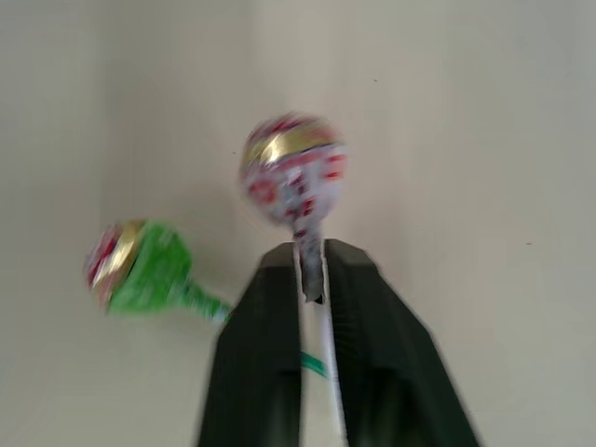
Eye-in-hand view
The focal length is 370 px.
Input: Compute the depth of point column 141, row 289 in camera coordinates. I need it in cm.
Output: approx. 10.4 centimeters
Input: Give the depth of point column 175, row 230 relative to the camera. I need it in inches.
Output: approx. 4.5 inches
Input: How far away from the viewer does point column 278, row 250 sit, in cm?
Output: approx. 9.2 centimeters
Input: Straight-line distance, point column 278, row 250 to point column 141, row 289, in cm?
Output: approx. 4.4 centimeters
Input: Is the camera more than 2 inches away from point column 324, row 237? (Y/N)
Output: Y
